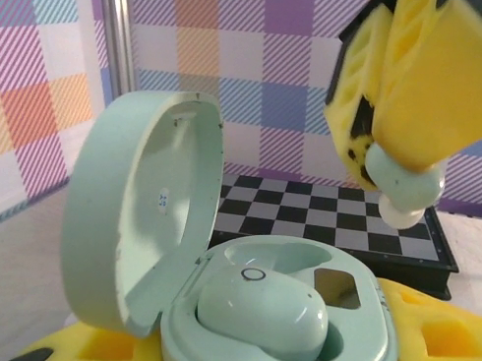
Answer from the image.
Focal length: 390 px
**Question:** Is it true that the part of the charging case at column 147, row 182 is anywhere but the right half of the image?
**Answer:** Yes.

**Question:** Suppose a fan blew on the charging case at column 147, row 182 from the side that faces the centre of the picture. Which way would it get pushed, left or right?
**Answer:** Left.

